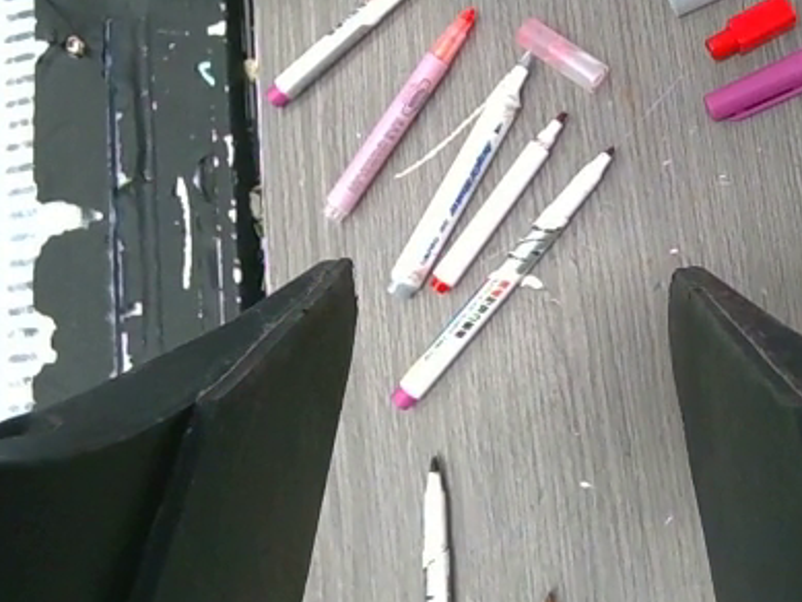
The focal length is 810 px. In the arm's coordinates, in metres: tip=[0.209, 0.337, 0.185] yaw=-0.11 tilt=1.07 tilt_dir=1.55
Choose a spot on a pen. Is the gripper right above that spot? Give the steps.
Pen: at (314, 62)
Where the gripper would land: (592, 313)
Gap right in the picture ≈ -0.116 m
Gap up in the picture ≈ 0.107 m
Picture right, in the arm's axes = (cos(yaw), sin(yaw)) = (cos(-0.11), sin(-0.11)) = (0.994, -0.110)
Picture up, in the arm's axes = (-sin(yaw), cos(yaw)) = (0.110, 0.994)
Move = gap right × picture right + gap up × picture up = -0.116 × (0.994, -0.110) + 0.107 × (0.110, 0.994) = (-0.104, 0.119) m
Target = tip + move = (0.209, 0.337) + (-0.104, 0.119) = (0.105, 0.456) m
Length of the move = √((-0.104)² + 0.119²) = 0.158 m
Lined up (within 0.02 m)? 0.158 ≥ 0.02, so no
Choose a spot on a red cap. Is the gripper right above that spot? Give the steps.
Red cap: at (767, 19)
Where the gripper would land: (592, 313)
Gap right in the picture ≈ 0.071 m
Gap up in the picture ≈ 0.108 m
Picture right, in the arm's axes = (cos(yaw), sin(yaw)) = (cos(-0.11), sin(-0.11)) = (0.994, -0.110)
Picture up, in the arm's axes = (-sin(yaw), cos(yaw)) = (0.110, 0.994)
Move = gap right × picture right + gap up × picture up = 0.071 × (0.994, -0.110) + 0.108 × (0.110, 0.994) = (0.082, 0.100) m
Target = tip + move = (0.209, 0.337) + (0.082, 0.100) = (0.291, 0.437) m
Length of the move = √(0.082² + 0.100²) = 0.129 m
Lined up (within 0.02 m)? 0.129 ≥ 0.02, so no
